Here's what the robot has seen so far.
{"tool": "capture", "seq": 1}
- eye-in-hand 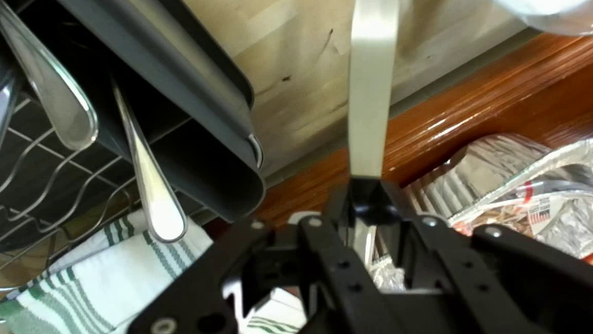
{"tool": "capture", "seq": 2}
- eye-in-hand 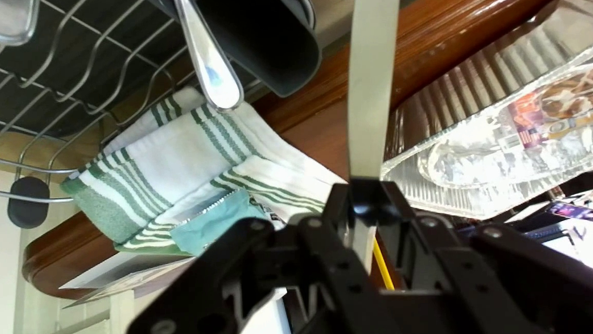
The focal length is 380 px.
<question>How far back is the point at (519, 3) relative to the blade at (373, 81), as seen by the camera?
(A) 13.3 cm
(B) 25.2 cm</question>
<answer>A</answer>
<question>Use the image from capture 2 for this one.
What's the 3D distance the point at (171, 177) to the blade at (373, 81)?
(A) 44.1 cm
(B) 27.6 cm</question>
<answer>B</answer>
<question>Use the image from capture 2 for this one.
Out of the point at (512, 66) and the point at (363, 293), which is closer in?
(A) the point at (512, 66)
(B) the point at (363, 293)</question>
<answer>B</answer>
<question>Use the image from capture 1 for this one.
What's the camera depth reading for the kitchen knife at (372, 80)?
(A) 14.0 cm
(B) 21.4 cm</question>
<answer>A</answer>
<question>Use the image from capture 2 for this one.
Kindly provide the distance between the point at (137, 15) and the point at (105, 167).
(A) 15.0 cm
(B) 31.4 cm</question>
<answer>A</answer>
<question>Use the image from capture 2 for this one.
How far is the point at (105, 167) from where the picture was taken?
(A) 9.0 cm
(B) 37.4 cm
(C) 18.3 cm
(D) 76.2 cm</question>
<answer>B</answer>
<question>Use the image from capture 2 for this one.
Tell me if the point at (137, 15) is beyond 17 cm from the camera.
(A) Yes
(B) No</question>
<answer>A</answer>
